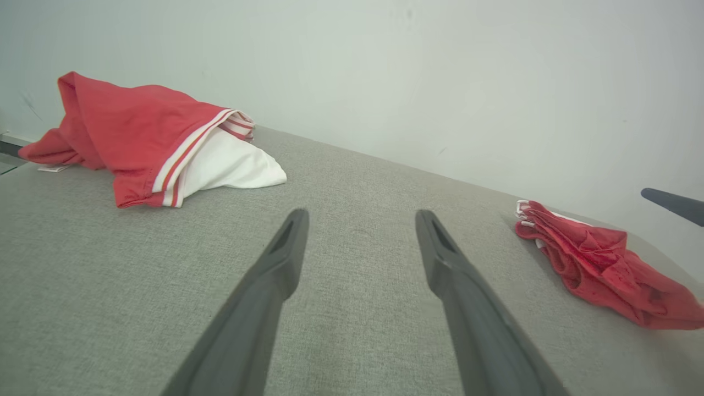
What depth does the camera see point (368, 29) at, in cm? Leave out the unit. 52.5
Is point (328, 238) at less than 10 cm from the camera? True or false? false
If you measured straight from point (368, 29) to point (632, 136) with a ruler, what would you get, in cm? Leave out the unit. 69.6
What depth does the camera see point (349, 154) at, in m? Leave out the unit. 0.444
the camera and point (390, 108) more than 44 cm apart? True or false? true
